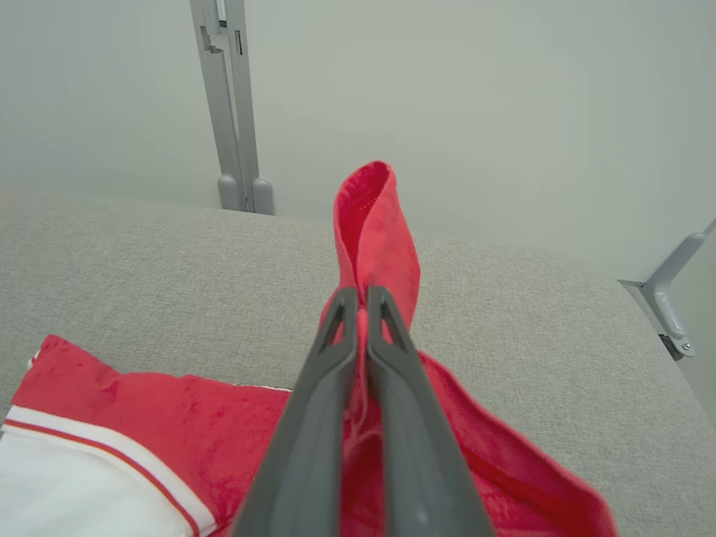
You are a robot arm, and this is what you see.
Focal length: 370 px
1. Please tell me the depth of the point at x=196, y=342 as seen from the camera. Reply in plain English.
In this image, the depth of the point at x=196, y=342 is roughly 12.2 in.
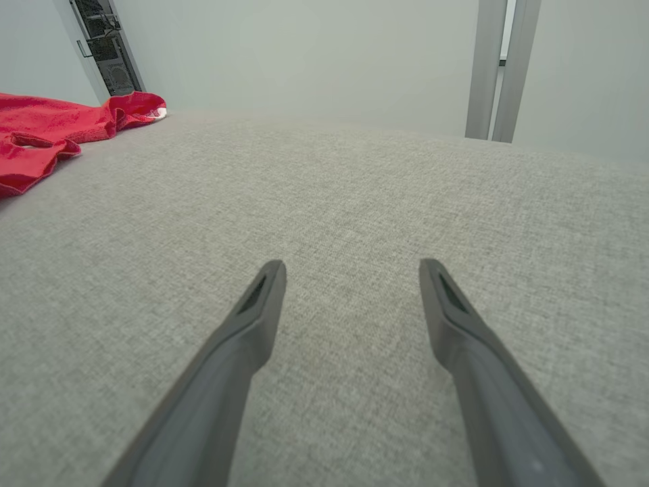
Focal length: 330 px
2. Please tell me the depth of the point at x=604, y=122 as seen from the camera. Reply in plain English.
In this image, the depth of the point at x=604, y=122 is roughly 17.4 in.
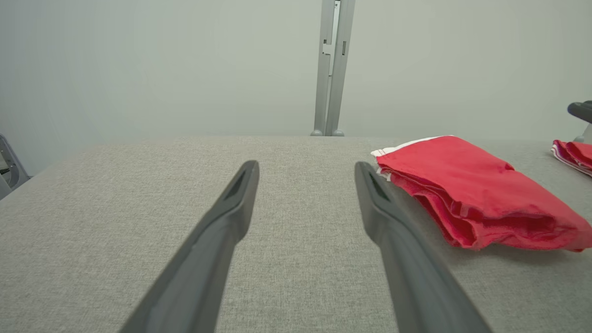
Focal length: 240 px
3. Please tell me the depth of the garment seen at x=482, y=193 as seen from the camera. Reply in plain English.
In this image, the depth of the garment seen at x=482, y=193 is roughly 8.2 in.
